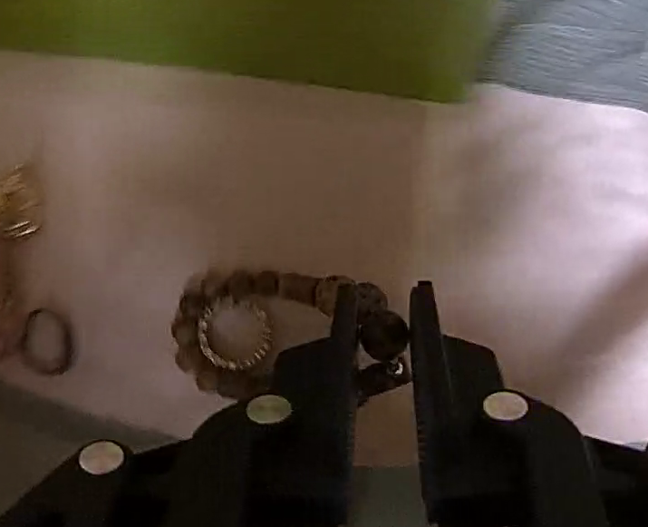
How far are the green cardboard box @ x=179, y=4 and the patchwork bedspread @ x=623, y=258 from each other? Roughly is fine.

165 millimeters

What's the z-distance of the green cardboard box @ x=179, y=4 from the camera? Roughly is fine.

153 millimeters

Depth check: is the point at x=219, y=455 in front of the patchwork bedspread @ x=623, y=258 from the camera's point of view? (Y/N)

Y

